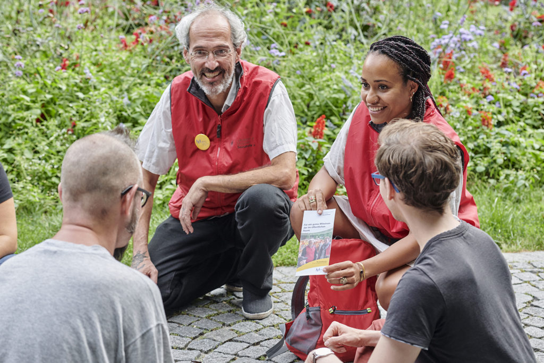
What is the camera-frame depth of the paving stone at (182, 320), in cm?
349.2
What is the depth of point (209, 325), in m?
3.408
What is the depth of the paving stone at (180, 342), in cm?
319.3
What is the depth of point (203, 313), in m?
3.602
